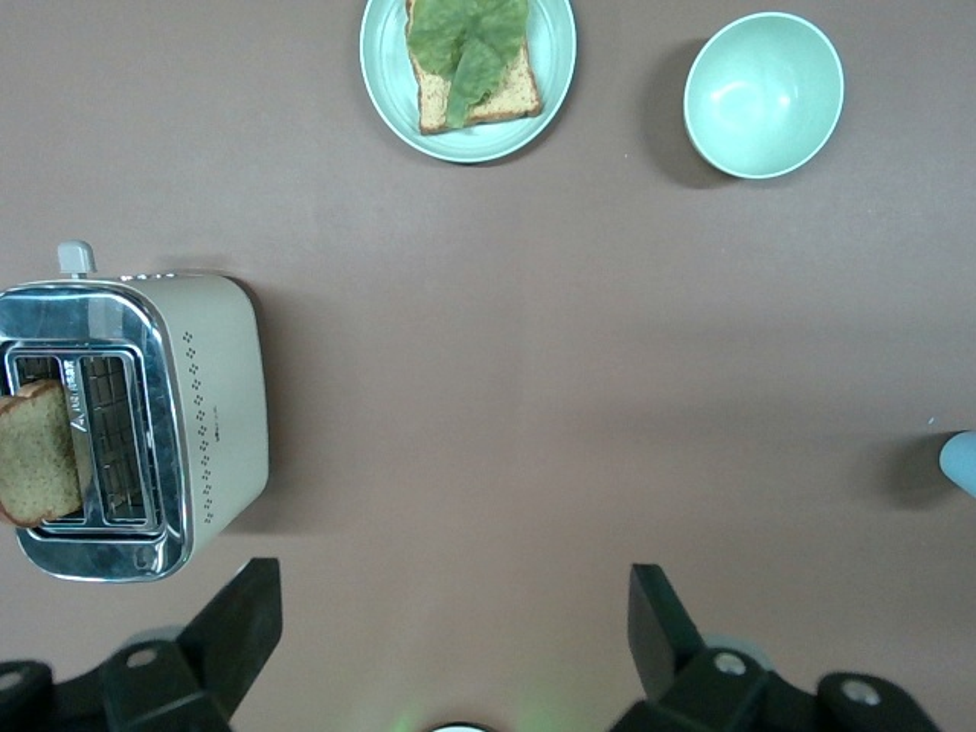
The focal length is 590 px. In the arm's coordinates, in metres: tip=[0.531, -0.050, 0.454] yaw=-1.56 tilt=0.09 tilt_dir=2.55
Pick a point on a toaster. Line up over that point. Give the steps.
Toaster: pixel (154, 354)
Spot straight below the gripper: (504, 362)
Gap right in the image: about -0.266 m
Gap up in the image: about 0.033 m
Image right, in the arm's axes = (cos(yaw), sin(yaw)) = (cos(-1.56), sin(-1.56)) = (0.011, -1.000)
Image up, in the arm's axes = (-sin(yaw), cos(yaw)) = (1.000, 0.011)
Move = gap right * image right + gap up * image up = -0.266 * (0.011, -1.000) + 0.033 * (1.000, 0.011) = (0.030, 0.266) m
Target = tip + move = (0.531, -0.050) + (0.030, 0.266) = (0.561, 0.216) m
Distance to move = sqrt(0.030^2 + 0.266^2) = 0.268 m
Lined up to begin with (within 0.02 m)? 0.268 >= 0.02, so no
